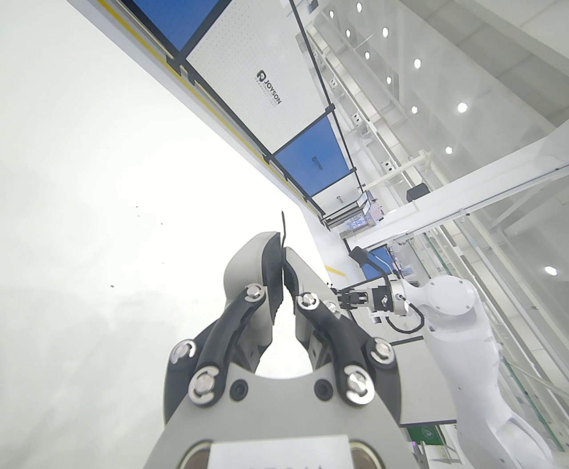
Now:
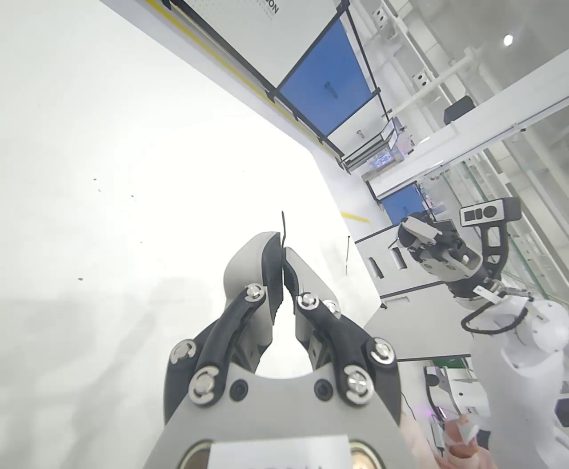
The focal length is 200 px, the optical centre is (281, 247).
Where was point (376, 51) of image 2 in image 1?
[353, 141]
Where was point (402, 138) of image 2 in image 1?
[374, 207]
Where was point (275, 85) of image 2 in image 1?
[271, 152]
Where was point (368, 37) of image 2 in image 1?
[347, 130]
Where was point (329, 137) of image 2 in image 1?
[313, 197]
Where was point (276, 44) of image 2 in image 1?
[276, 123]
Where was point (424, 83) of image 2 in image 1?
[390, 169]
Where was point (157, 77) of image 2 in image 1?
[195, 138]
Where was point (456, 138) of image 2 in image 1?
[417, 214]
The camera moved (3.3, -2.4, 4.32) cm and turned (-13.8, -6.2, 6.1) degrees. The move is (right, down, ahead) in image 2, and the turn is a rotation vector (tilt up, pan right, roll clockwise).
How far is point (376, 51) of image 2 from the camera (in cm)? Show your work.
In image 1: (353, 141)
Lens distortion: small
With the camera's turn undone = (353, 141) rotated by (13.8, 6.2, -6.1) degrees = (378, 50)
Disparity in x = 378 - 376 = 2 px, too small to triangulate
Estimated depth ≈ 395.0 cm
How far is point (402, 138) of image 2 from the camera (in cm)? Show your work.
In image 1: (374, 207)
Lens distortion: small
With the camera's turn undone = (374, 207) rotated by (13.8, 6.2, -6.1) degrees = (404, 136)
Disparity in x = 404 - 402 = 2 px, too small to triangulate
Estimated depth ≈ 349.9 cm
